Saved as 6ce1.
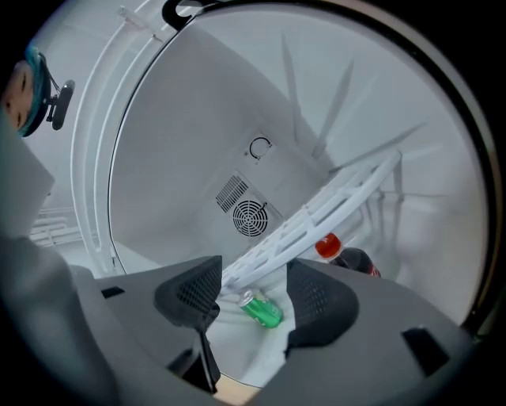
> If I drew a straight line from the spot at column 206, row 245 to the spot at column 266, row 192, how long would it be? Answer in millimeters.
225
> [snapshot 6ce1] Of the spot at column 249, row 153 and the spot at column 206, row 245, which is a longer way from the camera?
spot at column 206, row 245
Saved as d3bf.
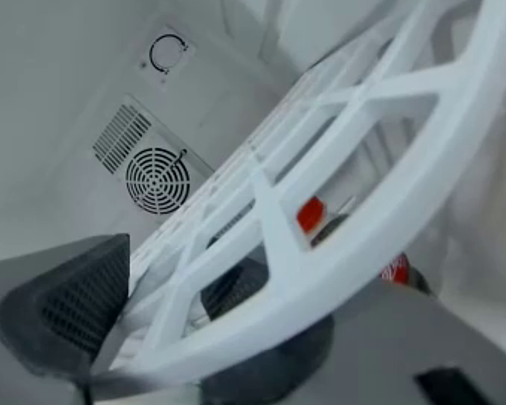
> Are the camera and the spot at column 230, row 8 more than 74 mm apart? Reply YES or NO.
YES.
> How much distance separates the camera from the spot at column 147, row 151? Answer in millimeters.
230
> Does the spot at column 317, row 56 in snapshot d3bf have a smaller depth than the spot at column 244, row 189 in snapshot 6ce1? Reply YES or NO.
YES.
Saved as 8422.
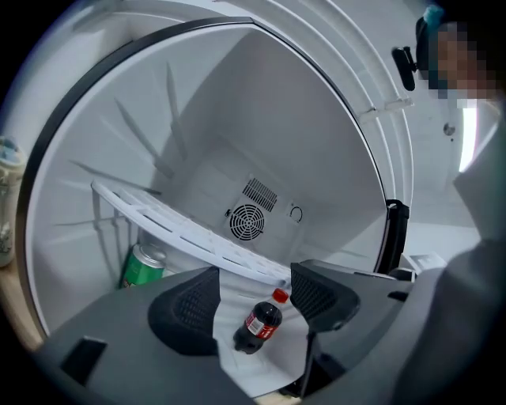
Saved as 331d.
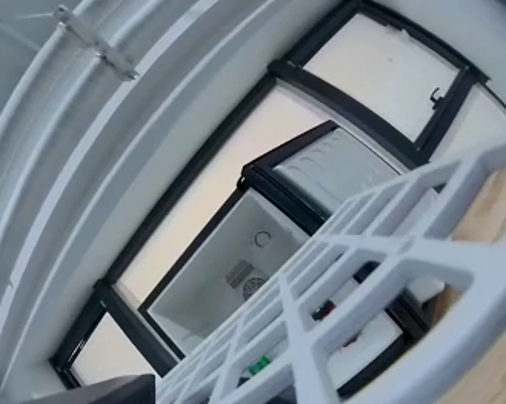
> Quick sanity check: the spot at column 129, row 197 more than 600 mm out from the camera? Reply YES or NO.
YES.
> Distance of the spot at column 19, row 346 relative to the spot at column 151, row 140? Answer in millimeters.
1663
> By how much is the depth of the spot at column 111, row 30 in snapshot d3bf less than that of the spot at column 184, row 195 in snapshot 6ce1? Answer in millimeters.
104
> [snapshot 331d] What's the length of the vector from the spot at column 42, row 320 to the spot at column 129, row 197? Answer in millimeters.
966
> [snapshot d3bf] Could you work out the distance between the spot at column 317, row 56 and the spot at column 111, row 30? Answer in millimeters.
189
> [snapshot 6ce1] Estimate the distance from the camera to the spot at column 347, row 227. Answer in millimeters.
188
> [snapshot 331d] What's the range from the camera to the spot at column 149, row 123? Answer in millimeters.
1041
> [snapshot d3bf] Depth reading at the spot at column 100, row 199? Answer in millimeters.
254
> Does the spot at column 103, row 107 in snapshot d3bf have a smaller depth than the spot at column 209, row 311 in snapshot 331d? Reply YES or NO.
YES.
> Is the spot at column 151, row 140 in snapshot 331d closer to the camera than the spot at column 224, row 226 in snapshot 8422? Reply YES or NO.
NO.
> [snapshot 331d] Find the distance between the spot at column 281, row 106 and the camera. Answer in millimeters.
1303
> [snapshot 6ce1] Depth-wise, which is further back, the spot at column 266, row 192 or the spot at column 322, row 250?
spot at column 266, row 192
